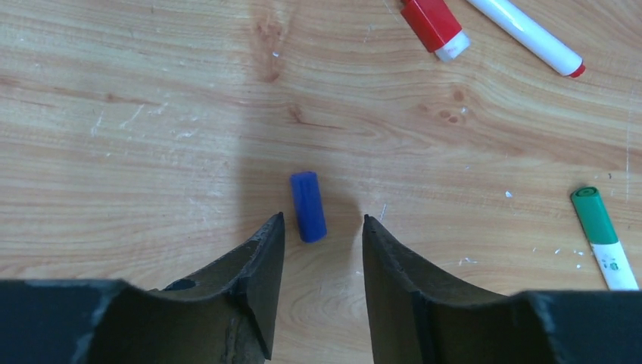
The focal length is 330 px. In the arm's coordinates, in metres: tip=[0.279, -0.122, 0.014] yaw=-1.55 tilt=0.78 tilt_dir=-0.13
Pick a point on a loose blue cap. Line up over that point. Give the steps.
Loose blue cap: at (308, 206)
Spot straight below the gripper: (323, 223)
Error right in the image ≈ -0.008 m
Error up in the image ≈ 0.008 m
Image right, in the arm's axes = (cos(yaw), sin(yaw)) = (cos(-1.55), sin(-1.55)) = (0.021, -1.000)
Image up, in the arm's axes = (-sin(yaw), cos(yaw)) = (1.000, 0.021)
Move = error right · image right + error up · image up = -0.008 · (0.021, -1.000) + 0.008 · (1.000, 0.021) = (0.008, 0.008) m
Goal = tip + move = (0.279, -0.122) + (0.008, 0.008) = (0.287, -0.114) m
Distance to move = √(0.008² + 0.008²) = 0.011 m
Lined up already (within 0.02 m)? 0.011 < 0.02, so yes
